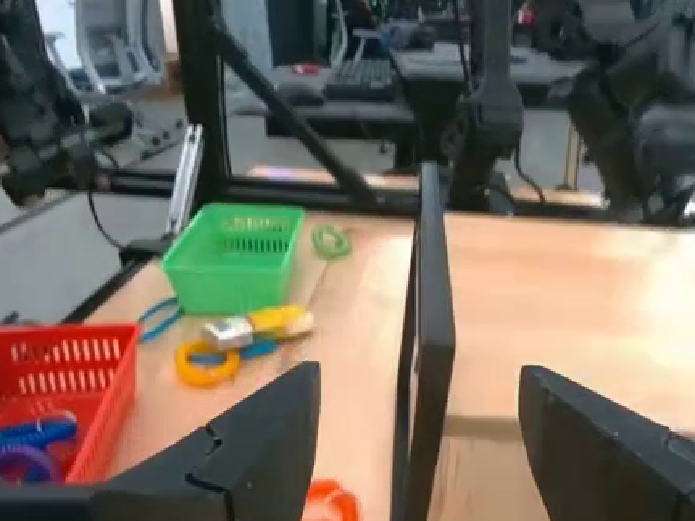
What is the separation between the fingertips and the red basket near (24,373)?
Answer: 38.8 cm, roughly.
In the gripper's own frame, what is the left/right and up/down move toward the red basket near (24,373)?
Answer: You'd move 27.3 cm to the left and 13.3 cm down.
